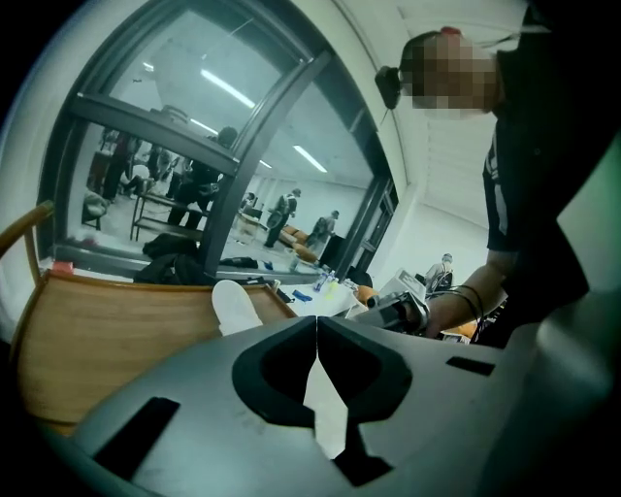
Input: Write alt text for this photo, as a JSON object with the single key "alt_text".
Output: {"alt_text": "Fisheye view past a gripper's dark jaws, with a person in dark clothes on the right and a large window on the left showing people in a bright room."}
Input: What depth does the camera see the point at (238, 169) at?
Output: From the lens, the point at (238, 169) is about 0.59 meters away.
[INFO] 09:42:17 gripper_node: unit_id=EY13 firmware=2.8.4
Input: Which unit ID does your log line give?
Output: EY13
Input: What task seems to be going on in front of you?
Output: It looks like a white, sole-shaped item on the wooden surface is about to be picked up, though that isn't certain.
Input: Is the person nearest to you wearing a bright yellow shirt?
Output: No, the nearest person is wearing dark clothing.
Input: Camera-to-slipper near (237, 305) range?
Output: The image puts the slipper near (237, 305) at a depth of 0.33 meters.
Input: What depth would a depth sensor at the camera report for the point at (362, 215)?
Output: The depth of the point at (362, 215) is 1.92 meters.
